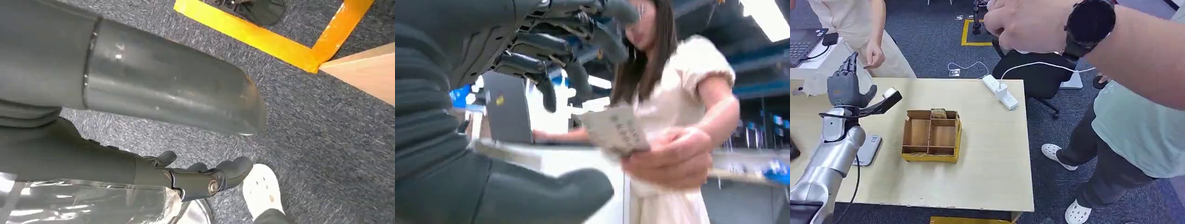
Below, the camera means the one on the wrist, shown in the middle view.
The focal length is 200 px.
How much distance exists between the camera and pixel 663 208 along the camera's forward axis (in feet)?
1.392

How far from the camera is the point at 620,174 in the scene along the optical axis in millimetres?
419

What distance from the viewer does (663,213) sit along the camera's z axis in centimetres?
42.1
